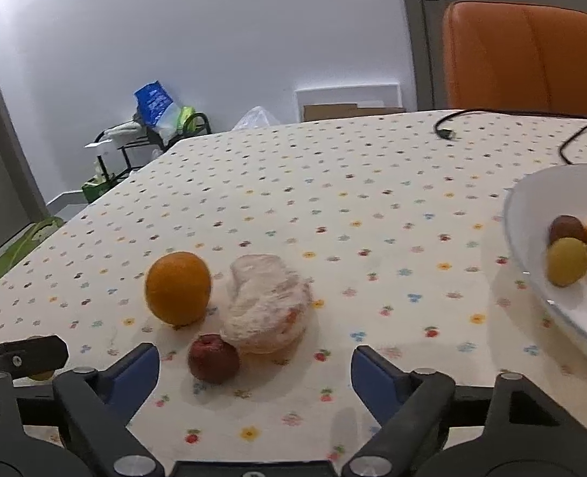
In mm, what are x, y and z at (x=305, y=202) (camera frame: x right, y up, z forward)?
(10, 31, 342)

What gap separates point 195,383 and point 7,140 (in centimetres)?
275.2

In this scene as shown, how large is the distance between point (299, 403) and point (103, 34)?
227.3 cm

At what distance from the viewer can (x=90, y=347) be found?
0.225 meters

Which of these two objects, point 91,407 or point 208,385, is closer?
point 91,407

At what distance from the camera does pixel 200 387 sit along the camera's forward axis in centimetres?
18.9

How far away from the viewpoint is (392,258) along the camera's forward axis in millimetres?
255

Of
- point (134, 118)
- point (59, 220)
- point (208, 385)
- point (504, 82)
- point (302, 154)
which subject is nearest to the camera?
point (208, 385)

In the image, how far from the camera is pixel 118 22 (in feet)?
5.770

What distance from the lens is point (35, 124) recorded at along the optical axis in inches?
89.75

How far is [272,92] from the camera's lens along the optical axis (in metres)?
1.783

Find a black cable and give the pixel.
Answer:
[511, 113]

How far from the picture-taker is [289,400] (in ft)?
0.576

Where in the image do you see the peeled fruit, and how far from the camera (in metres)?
(270, 304), 0.204 metres

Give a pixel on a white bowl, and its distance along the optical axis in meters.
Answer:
[528,243], 0.201 meters

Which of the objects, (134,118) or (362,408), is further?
(134,118)

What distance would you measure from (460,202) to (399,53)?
4.859 ft

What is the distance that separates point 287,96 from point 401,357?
1741mm

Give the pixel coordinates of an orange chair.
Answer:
[544,60]

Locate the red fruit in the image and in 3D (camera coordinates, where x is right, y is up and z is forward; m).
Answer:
[213,358], at (-0.038, -0.057, 0.184)

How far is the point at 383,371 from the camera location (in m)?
0.108

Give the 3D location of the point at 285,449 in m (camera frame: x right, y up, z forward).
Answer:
(-0.002, -0.088, 0.153)
